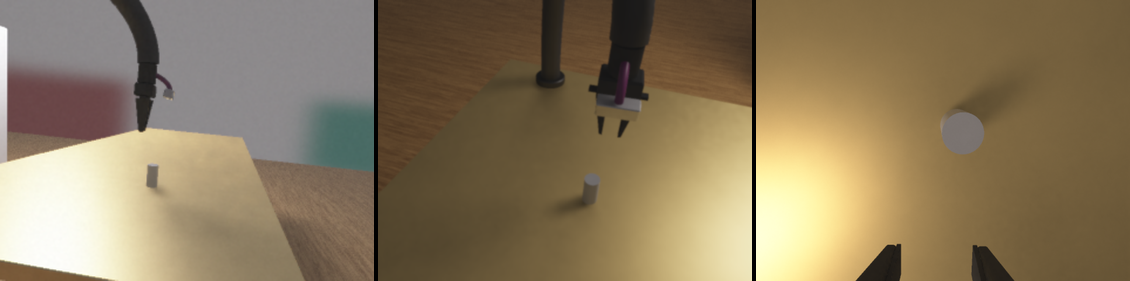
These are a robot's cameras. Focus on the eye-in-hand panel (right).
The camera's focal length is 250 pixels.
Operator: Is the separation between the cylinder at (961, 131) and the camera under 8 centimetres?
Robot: no
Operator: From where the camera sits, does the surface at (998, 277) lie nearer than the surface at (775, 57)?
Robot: yes
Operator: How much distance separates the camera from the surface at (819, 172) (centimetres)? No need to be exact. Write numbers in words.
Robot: twenty-four centimetres
